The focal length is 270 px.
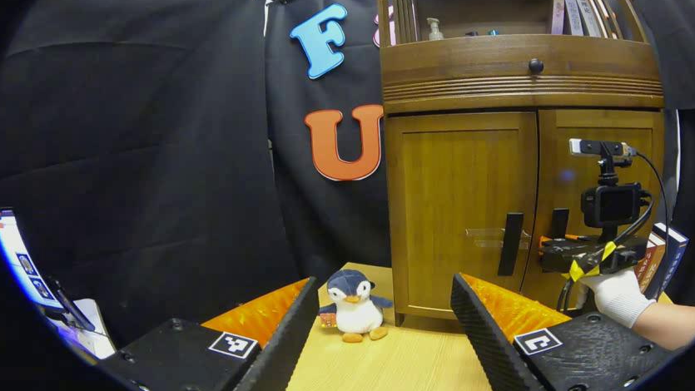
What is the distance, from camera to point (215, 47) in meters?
0.737

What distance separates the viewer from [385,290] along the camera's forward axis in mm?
824

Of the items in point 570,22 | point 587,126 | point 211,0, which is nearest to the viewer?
point 587,126

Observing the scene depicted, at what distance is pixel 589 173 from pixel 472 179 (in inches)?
8.91

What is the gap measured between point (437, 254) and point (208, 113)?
0.835m

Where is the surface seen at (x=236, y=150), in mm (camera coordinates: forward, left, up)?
(880, 399, 169)

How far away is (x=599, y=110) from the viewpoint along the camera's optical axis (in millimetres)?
275

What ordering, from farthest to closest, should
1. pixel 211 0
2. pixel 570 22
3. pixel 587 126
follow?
1. pixel 211 0
2. pixel 570 22
3. pixel 587 126

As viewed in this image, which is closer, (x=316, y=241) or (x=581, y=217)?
(x=581, y=217)

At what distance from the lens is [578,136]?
12.28 inches

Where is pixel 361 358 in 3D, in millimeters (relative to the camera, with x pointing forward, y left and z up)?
(524, -13, -442)

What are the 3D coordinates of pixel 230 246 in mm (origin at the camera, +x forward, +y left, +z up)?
(875, 421, -215)

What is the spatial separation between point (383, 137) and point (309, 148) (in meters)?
0.299

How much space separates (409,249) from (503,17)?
2.694ft

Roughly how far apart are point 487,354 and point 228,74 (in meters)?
1.041

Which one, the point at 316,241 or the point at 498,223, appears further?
the point at 316,241

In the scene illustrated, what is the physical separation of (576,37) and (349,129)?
0.793m

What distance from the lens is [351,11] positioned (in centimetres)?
80.0

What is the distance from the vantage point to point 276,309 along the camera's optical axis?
0.393 feet

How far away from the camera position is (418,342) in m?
0.552

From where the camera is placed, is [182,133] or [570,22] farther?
[182,133]

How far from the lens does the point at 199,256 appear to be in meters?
0.781

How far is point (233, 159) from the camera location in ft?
2.865
